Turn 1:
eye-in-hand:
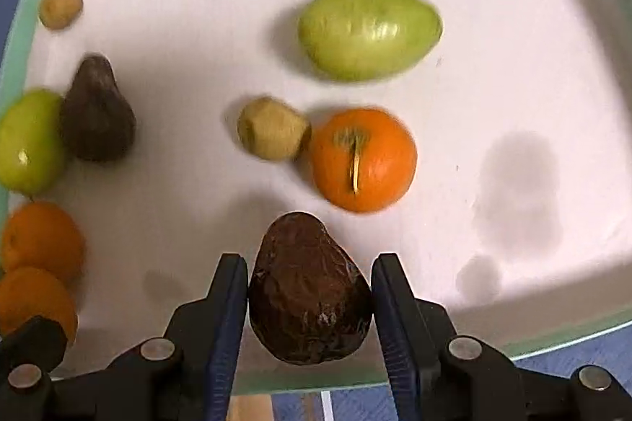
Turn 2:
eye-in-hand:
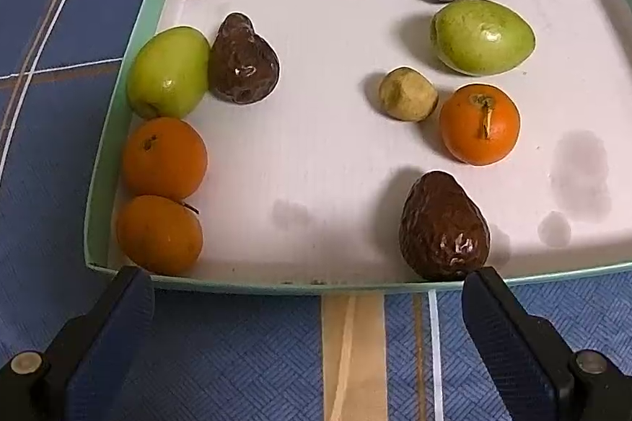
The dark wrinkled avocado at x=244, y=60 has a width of 1.4 inches.
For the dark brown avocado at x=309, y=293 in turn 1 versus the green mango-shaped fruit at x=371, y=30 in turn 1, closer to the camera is the dark brown avocado.
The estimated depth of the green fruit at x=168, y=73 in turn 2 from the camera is 7.6 inches.
